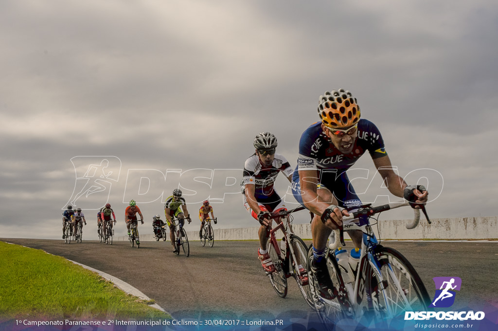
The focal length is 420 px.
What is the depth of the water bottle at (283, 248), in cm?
637.9
